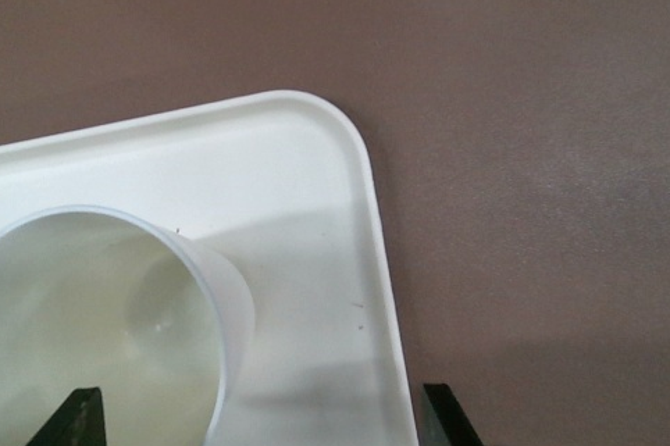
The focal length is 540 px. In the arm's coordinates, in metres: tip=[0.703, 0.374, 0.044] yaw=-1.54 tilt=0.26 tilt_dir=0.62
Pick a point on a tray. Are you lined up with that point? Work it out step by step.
Tray: at (262, 177)
Spot straight below the gripper: (285, 366)
Offset right in the picture ~ -0.008 m
Offset up in the picture ~ 0.073 m
Picture right, in the arm's axes = (cos(yaw), sin(yaw)) = (cos(-1.54), sin(-1.54)) = (0.031, -1.000)
Picture up, in the arm's axes = (-sin(yaw), cos(yaw)) = (1.000, 0.031)
Move = offset right * picture right + offset up * picture up = -0.008 * (0.031, -1.000) + 0.073 * (1.000, 0.031) = (0.073, 0.010) m
New position = tip + move = (0.703, 0.374) + (0.073, 0.010) = (0.776, 0.384) m
Length of the move = sqrt(0.073**2 + 0.010**2) = 0.074 m
Lined up (within 0.02 m)? 0.074 >= 0.02, so no
